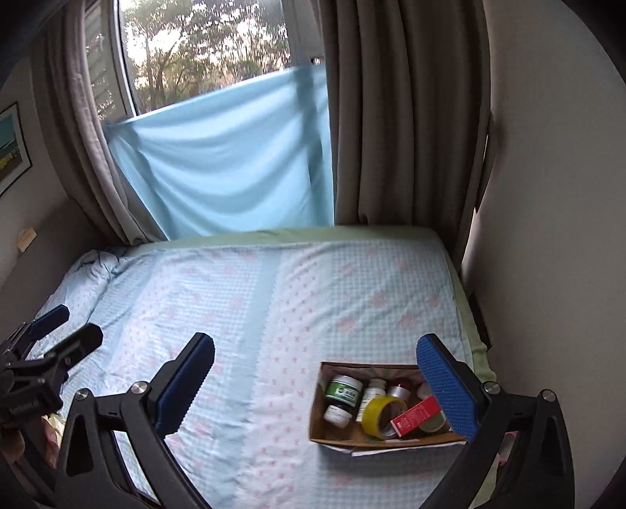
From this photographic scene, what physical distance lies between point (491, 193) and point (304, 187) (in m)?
0.80

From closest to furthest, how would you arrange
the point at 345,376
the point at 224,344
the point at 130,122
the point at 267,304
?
the point at 345,376 → the point at 224,344 → the point at 267,304 → the point at 130,122

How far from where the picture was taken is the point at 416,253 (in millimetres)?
766

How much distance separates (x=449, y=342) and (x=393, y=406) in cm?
23.9

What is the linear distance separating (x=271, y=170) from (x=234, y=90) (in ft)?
1.38

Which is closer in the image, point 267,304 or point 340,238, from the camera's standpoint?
point 267,304

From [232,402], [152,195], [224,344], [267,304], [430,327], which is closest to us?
[232,402]

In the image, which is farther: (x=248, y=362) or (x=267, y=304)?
(x=267, y=304)

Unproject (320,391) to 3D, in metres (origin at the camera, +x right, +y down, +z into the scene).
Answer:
(0.015, 0.257, 0.449)

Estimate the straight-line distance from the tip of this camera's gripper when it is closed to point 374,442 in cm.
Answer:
38.5

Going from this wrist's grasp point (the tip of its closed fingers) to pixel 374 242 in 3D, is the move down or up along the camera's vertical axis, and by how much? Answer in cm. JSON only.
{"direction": "up", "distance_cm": 12.1}

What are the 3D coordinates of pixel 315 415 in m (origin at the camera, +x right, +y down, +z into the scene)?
(0.005, 0.293, 0.410)

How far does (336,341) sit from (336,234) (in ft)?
1.41

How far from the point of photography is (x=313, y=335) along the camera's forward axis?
62.4cm

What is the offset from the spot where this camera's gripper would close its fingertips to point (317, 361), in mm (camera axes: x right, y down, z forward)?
(9, 203, 441)

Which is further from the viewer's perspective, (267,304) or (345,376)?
(267,304)

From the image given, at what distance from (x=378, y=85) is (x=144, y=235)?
1296mm

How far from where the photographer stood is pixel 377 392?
0.45m

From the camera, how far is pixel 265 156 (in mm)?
973

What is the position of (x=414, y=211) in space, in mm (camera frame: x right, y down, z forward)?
(412, -225, 903)

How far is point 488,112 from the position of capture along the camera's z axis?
0.48 metres

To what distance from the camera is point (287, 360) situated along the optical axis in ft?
1.92

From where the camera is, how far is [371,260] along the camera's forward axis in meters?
0.78

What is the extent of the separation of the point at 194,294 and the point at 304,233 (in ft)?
1.55

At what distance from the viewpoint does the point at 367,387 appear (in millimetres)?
485

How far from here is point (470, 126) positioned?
0.57 meters

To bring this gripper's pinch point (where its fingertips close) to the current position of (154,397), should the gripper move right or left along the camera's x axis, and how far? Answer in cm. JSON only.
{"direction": "left", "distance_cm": 5.7}
